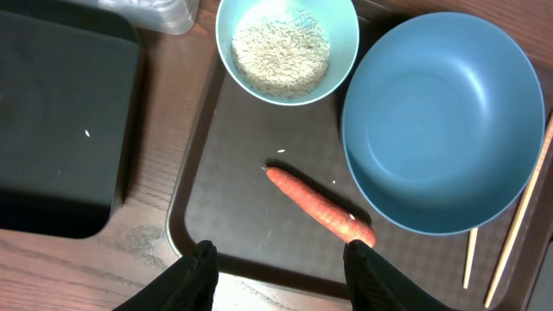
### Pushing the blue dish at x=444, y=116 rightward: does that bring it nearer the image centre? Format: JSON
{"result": "no"}

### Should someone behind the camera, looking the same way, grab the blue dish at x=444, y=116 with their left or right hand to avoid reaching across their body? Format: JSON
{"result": "right"}

